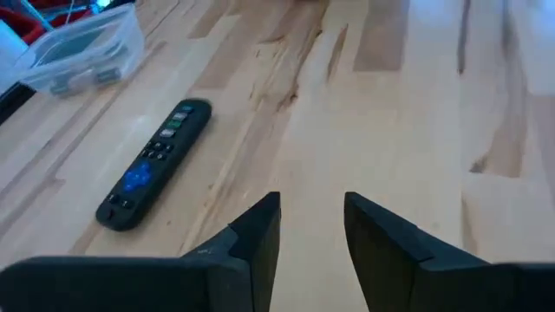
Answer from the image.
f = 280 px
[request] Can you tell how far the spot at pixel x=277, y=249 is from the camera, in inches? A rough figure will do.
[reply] 4 inches.
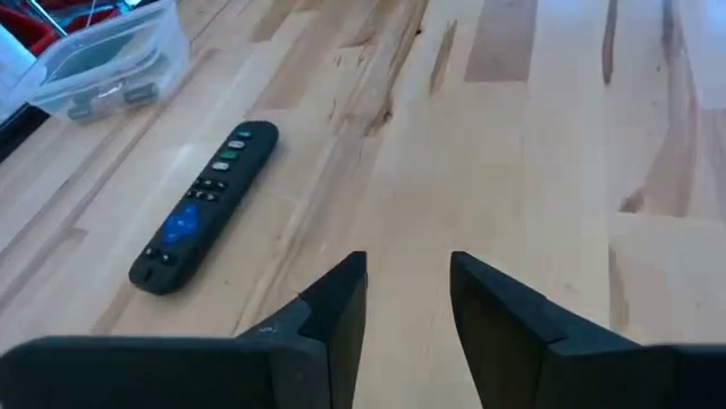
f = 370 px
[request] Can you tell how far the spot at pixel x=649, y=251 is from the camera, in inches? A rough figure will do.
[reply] 7 inches.
